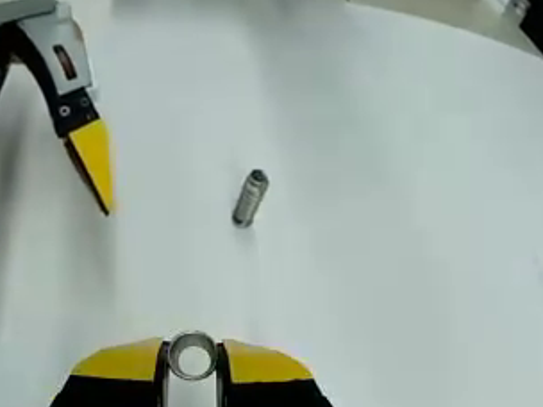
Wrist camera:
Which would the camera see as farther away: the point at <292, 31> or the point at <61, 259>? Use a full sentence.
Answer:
Depth comparison of the point at <292, 31> and the point at <61, 259>: the farther is the point at <292, 31>.
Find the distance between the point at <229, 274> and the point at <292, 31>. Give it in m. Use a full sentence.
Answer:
The point at <292, 31> lies at a distance from the point at <229, 274> of about 0.337 meters.
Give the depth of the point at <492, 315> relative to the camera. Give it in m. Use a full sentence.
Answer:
The image puts the point at <492, 315> at a depth of 0.305 meters.
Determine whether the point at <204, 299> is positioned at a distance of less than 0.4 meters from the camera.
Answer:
Yes
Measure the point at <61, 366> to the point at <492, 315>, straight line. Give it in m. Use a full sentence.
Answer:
Taking depth into account, the point at <61, 366> and the point at <492, 315> are 0.359 meters apart.
